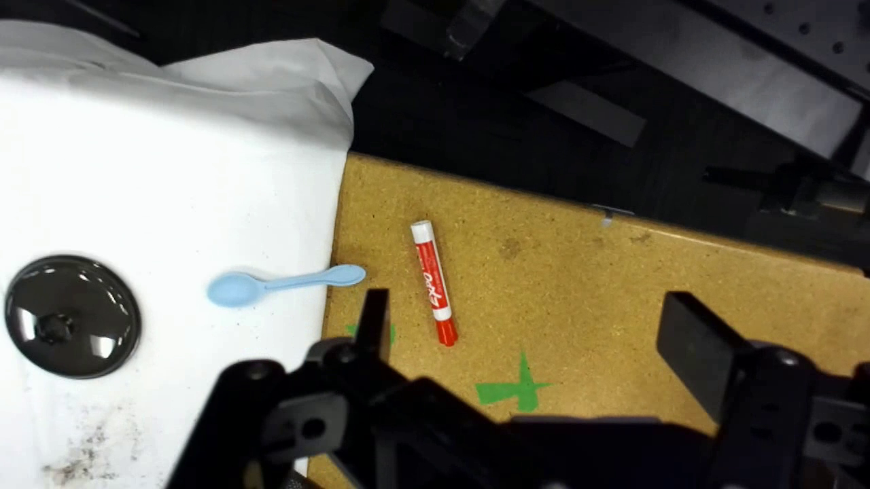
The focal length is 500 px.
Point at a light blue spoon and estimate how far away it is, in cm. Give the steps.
Location: (285, 282)
Endpoints: (206, 291), (360, 281)
Size in the image = sqrt((360 - 206)^2 + (291 - 281)^2) = 154 px
Actual size ≈ 14.0 cm
Distance from the camera = focal length * actual size / size in the image = 500 * 14.0 / 154 = 45.5 cm
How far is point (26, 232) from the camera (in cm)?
43.2
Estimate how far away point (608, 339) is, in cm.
47.5
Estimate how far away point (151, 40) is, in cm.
104.5
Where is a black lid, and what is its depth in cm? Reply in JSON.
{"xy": [72, 316], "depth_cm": 43.9}
